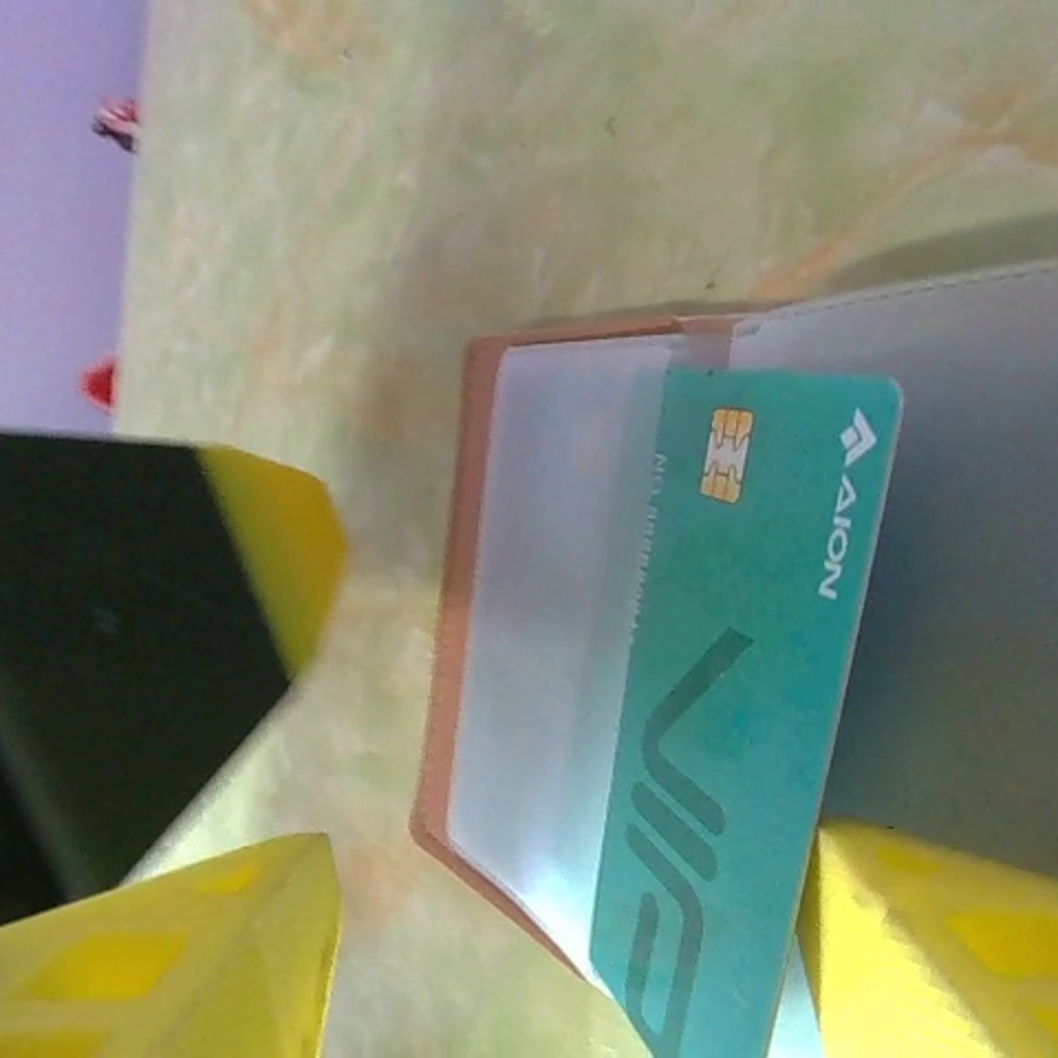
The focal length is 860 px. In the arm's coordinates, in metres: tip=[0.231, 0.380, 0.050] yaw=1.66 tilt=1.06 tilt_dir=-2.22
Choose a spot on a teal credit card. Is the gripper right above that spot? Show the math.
Teal credit card: pixel (770, 457)
Going straight down, the gripper lands at: (679, 848)
Error right in the image ≈ 0.021 m
Error up in the image ≈ 0.043 m
Image right, in the arm's axes = (cos(yaw), sin(yaw)) = (cos(1.66), sin(1.66)) = (-0.089, 0.996)
Image up, in the arm's axes = (-sin(yaw), cos(yaw)) = (-0.996, -0.089)
Move = error right × image right + error up × image up = 0.021 × (-0.089, 0.996) + 0.043 × (-0.996, -0.089) = (-0.045, 0.017) m
New position = tip + move = (0.231, 0.380) + (-0.045, 0.017) = (0.186, 0.397) m
Distance to move = √((-0.045)² + 0.017²) = 0.048 m
Lined up (within 0.02 m)? 0.048 ≥ 0.02, so no
